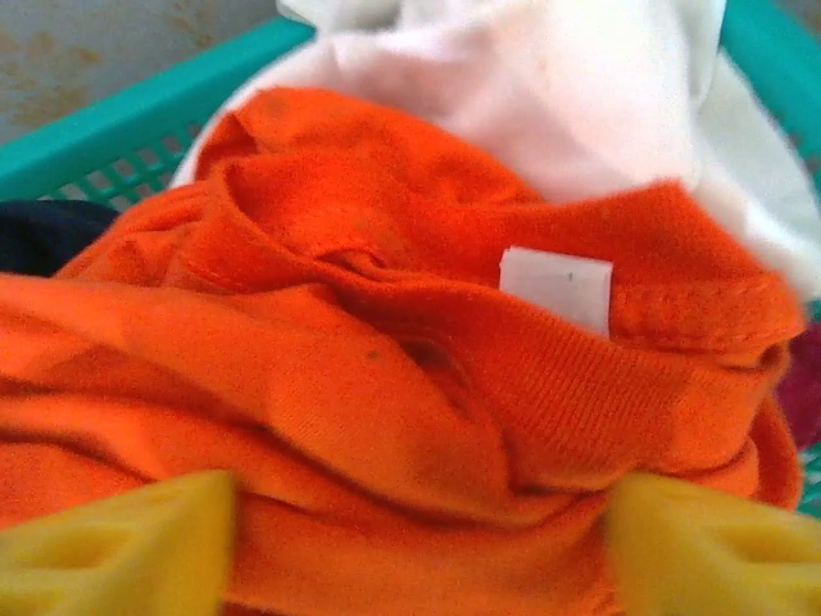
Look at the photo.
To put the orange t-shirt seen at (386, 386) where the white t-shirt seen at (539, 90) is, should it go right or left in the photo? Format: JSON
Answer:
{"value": "right"}
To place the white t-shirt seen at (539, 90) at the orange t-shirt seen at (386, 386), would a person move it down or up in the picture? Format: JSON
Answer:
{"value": "down"}
